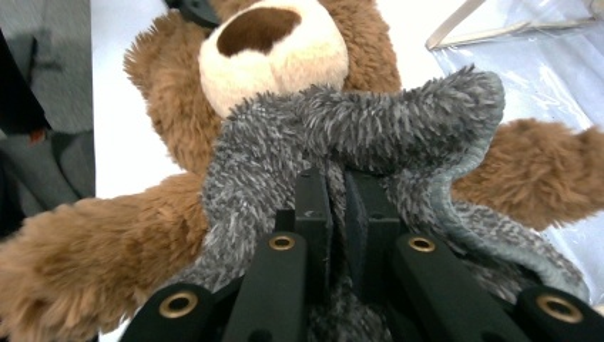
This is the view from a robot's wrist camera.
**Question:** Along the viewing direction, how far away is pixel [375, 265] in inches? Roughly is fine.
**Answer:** About 3 inches

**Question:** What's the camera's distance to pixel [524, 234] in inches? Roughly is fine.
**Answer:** About 3 inches

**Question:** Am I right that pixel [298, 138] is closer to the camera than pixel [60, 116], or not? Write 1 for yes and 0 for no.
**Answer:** 1

